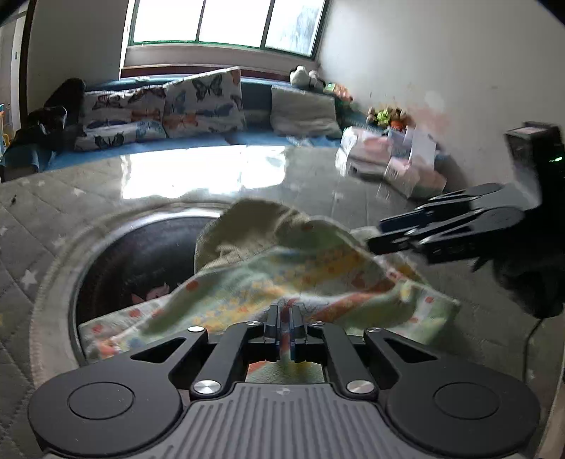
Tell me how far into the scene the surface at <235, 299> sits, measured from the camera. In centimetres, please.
18 centimetres or so.
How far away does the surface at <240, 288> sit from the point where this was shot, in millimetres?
Estimated at 187 millimetres.
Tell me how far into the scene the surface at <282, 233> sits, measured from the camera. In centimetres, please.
Maybe 23 centimetres.
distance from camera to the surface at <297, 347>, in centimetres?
The surface at <297, 347> sits about 10 centimetres away.
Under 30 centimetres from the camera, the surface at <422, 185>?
No
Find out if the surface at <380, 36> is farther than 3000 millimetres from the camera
No
